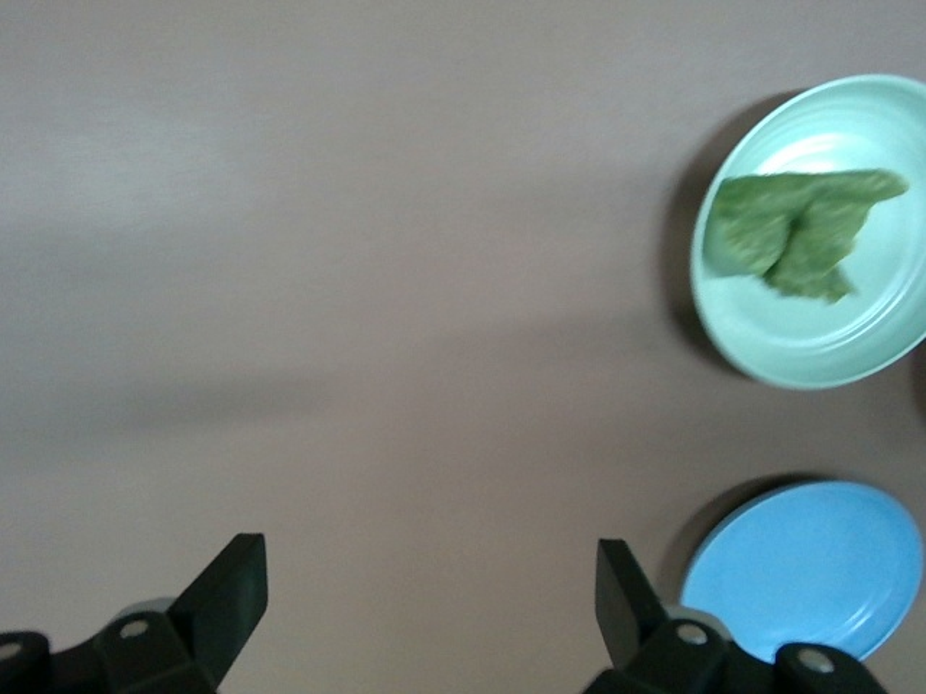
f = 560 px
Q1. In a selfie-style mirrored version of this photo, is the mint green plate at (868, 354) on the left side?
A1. yes

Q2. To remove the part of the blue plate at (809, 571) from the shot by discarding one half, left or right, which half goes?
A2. right

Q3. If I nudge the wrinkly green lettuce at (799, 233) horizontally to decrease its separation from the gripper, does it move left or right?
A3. left

